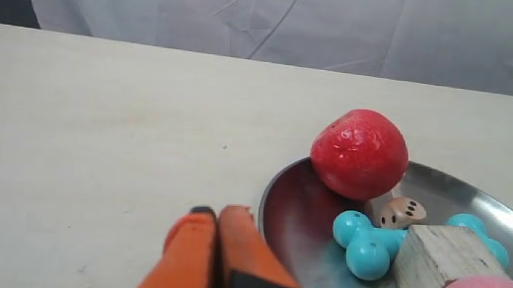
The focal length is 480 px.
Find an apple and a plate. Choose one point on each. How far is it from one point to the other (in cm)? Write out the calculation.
Apple: pixel (359, 157), depth ≈ 41.2 cm
Plate: pixel (300, 207), depth ≈ 42.8 cm
Gap in the image plane ≈ 6.6 cm
Depth gap = 42.8 - 41.2 = 1.6 cm
Distance = √(gap in the image plane² + depth gap²) = √(6.6² + 1.6²) = 6.8 cm
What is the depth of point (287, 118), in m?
0.57
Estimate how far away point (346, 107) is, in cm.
62.5
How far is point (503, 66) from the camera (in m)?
0.86
